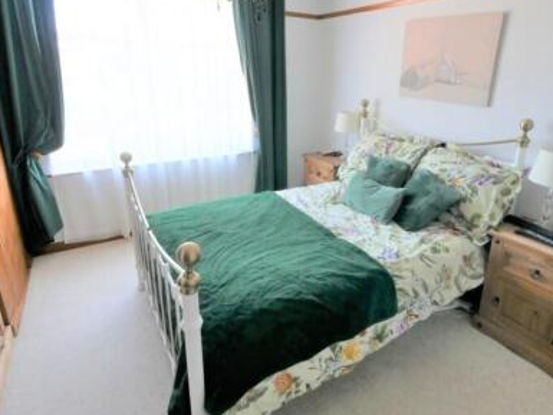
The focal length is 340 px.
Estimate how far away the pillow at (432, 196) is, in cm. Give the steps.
Endpoints: (442, 178), (404, 230)
True size ≈ 39.7 cm
Apparent size = √((442 − 404)² + (230 − 178)²) = 64 px
Distance from the camera = focal length × true size ÷ apparent size = 340 × 39.7 ÷ 64 = 210.9 cm
